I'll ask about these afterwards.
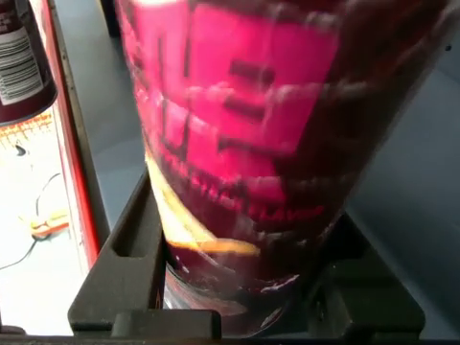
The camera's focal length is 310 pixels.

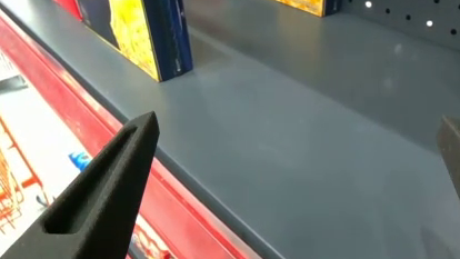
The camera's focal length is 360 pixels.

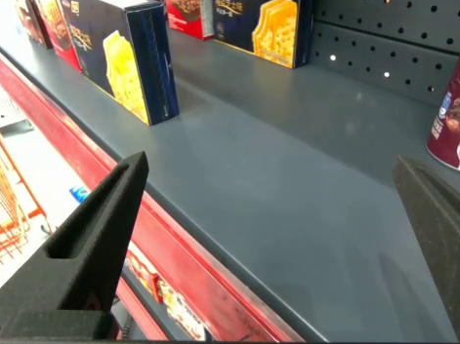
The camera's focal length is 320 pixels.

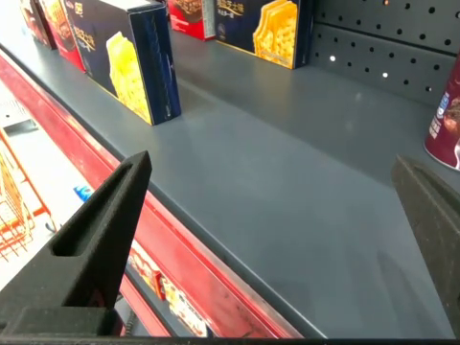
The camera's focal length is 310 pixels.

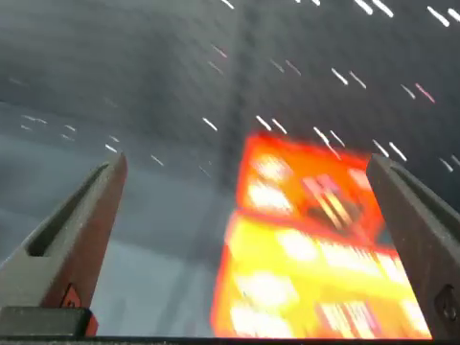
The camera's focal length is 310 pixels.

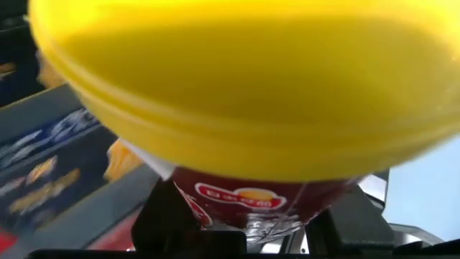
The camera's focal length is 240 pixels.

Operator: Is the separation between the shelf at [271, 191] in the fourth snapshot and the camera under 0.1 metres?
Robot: No
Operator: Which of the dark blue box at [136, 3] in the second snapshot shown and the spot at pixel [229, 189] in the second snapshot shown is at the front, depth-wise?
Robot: Closer: the spot at pixel [229, 189] in the second snapshot shown
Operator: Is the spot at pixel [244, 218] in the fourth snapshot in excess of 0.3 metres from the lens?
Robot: No
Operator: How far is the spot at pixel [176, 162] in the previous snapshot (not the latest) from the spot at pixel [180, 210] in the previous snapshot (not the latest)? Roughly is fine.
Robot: approx 0.08 metres
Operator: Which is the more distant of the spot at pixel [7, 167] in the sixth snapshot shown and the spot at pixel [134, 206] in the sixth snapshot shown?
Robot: the spot at pixel [134, 206] in the sixth snapshot shown
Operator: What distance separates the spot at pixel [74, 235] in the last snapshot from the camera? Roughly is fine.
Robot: Depth: 0.25 metres.
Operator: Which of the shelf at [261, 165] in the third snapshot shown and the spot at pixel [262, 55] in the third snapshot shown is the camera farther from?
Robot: The spot at pixel [262, 55] in the third snapshot shown, I'd say.
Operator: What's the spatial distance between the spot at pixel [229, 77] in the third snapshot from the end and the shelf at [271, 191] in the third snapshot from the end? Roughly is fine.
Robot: Straight line: 0.22 metres.
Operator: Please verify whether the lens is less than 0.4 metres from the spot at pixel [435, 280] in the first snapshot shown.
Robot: Yes
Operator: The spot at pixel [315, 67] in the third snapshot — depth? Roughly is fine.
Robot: I'd estimate 0.44 metres.
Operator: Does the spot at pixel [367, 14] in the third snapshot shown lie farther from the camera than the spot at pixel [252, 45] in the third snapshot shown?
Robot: No
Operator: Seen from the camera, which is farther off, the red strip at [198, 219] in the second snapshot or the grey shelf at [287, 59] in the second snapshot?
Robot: The farther one is the grey shelf.
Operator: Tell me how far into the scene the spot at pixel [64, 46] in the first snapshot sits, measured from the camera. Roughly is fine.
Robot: Close to 0.29 metres.
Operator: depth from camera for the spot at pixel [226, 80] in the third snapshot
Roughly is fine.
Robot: Looks like 0.41 metres.
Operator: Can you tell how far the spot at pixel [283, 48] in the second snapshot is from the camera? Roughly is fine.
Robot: Depth: 0.37 metres.
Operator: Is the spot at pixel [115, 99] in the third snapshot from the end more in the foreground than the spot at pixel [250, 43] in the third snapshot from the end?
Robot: Yes
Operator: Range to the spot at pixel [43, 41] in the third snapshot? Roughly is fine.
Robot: Roughly 0.49 metres.
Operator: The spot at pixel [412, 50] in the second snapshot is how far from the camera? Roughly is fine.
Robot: I'd estimate 0.36 metres.
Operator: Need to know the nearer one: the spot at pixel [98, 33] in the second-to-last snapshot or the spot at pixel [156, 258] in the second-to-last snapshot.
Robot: The spot at pixel [156, 258] in the second-to-last snapshot is closer to the camera.
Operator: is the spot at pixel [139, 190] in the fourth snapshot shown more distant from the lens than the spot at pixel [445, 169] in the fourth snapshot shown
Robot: No
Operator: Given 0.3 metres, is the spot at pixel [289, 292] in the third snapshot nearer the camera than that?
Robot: Yes
